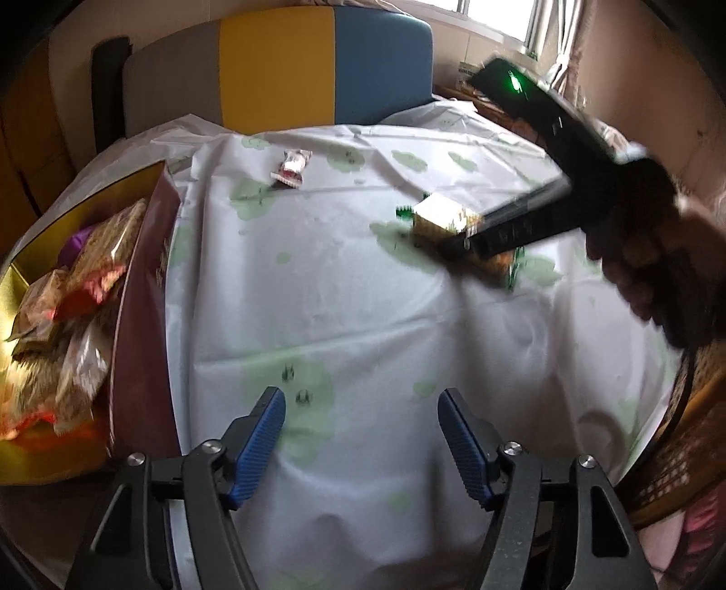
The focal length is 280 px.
Could you estimate how far the surface at (x=315, y=483) is from the camera in centimeters? -> 10.8 centimeters
How far does the surface at (x=425, y=364) lie from the point of view of this shot in centimeters? -> 14.9 centimeters
farther from camera: the surface at (x=299, y=88) than the surface at (x=530, y=368)? Yes or no? -> yes
Depth to the surface at (x=382, y=297), please. (in centimeters) -> 17.4 centimeters
Is the surface at (x=331, y=399) at a shallower depth than the surface at (x=360, y=302)? Yes or no? -> yes
Any idea how far the surface at (x=315, y=483) is from the surface at (x=425, y=364) in centimeters? -> 8.5 centimeters
Measure the straight-line distance from the surface at (x=382, y=297) to the surface at (x=299, y=88). (in centimeters) -> 89.2 centimeters
